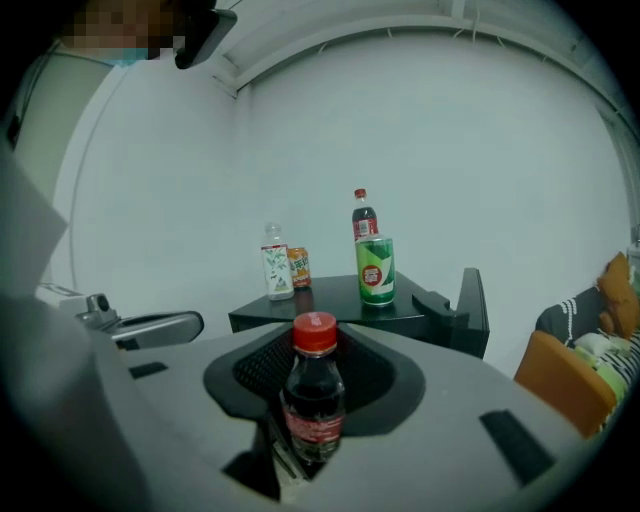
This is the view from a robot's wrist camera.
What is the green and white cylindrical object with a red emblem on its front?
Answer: A can
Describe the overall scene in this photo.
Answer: A wide-angle view shows a plain indoor room with pale walls, where several drink containers stand on a dark surface and another stands in the foreground. A person wearing a face mask is partly visible at the top left. On the right there is an orange-brown piece of furniture beside some patterned soft items.
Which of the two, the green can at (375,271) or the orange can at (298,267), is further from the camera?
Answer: orange can
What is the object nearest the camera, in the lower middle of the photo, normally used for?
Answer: It is normally used for holding a drink.
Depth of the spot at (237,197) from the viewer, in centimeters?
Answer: 96.8
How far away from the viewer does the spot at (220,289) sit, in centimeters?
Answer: 80.1
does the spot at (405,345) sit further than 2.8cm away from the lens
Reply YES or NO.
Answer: YES
